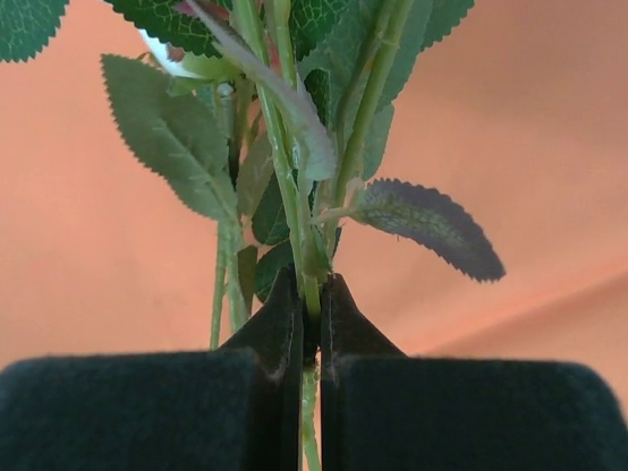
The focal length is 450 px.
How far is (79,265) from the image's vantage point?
0.947ft

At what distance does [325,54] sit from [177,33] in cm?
3.6

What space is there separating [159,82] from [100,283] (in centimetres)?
17.2

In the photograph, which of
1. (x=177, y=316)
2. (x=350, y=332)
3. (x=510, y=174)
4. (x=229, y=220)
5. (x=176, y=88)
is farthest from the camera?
(x=177, y=316)

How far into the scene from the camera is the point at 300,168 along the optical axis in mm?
107

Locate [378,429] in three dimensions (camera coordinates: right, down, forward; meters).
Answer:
(0.004, 0.014, 0.031)

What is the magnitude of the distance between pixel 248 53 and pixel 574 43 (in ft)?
0.540

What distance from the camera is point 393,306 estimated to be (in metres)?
0.233

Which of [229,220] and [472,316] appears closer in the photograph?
[229,220]

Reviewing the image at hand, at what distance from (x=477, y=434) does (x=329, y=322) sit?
68 millimetres

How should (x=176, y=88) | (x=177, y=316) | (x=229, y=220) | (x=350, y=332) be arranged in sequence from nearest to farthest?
(x=350, y=332) < (x=176, y=88) < (x=229, y=220) < (x=177, y=316)

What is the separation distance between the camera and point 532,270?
0.689 feet

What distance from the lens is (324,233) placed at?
122 mm

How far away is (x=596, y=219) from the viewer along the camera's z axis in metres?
0.198

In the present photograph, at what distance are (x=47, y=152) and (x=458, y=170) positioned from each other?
0.249 meters

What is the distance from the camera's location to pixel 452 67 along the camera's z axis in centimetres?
20.5

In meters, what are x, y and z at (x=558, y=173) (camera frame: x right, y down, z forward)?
(0.112, -0.028, 0.200)

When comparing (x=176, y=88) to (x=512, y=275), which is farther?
(x=512, y=275)

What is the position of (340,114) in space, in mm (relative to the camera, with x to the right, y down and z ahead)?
(7, -30, 108)

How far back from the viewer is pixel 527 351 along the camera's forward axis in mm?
217

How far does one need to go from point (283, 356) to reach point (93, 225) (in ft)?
0.795

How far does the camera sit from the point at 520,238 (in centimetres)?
20.9

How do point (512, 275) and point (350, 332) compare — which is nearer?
point (350, 332)
